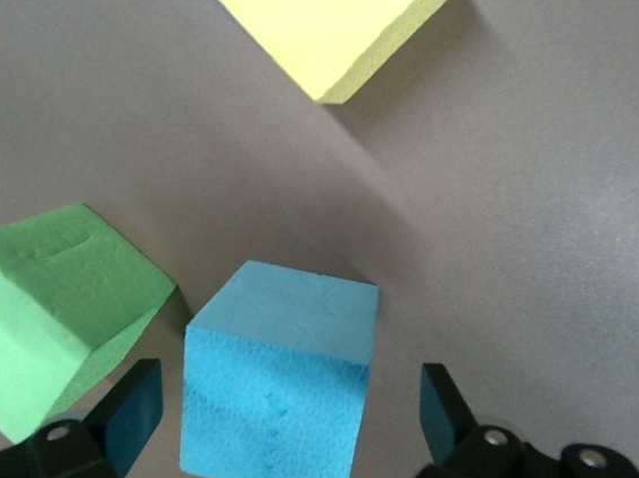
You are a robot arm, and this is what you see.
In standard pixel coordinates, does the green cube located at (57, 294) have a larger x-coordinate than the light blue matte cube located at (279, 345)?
No
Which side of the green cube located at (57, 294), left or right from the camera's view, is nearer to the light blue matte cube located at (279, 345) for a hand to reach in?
Right
